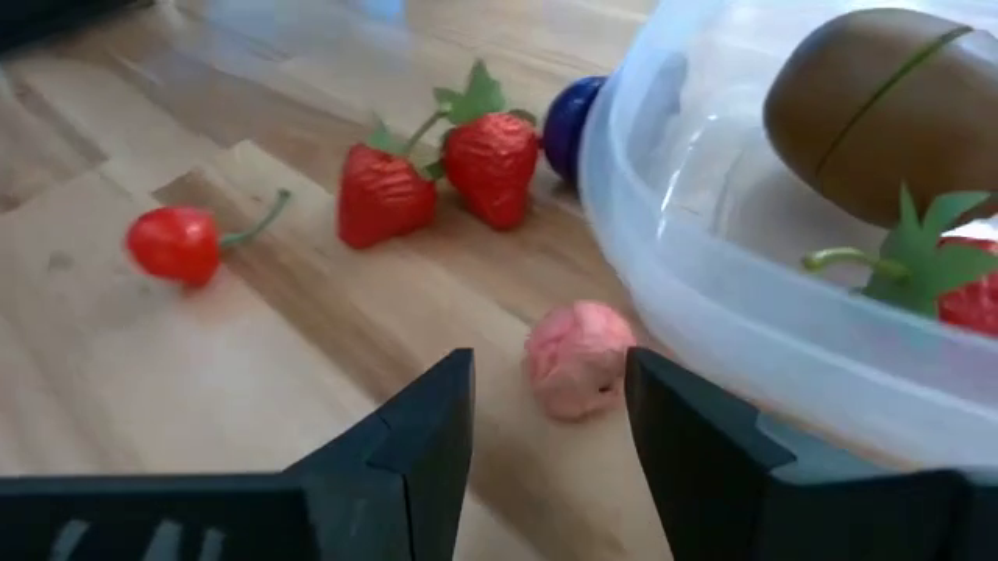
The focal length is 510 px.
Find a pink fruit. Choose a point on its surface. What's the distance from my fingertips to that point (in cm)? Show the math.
Where the fingertips would meet: at (559, 369), depth ~ 10.9 cm
Pink fruit: at (577, 359), depth ~ 11.4 cm
Ahead = object depth - fingertip depth = 11.4 - 10.9 = 0.5 cm
Right of the fingertips ~ 0.5 cm
Down from the fingertips ~ -0.1 cm
Total distance = sqrt(ahead**2 + right**2 + down**2) = sqrt(0.5**2 + 0.5**2 + (-0.1)**2) = 0.7 cm
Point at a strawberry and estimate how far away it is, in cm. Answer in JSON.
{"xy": [955, 281], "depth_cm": 10.0}
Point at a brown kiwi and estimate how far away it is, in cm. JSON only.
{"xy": [874, 109], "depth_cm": 12.0}
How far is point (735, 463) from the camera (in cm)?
6.3
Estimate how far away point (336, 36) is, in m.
0.279
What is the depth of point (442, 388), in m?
0.084
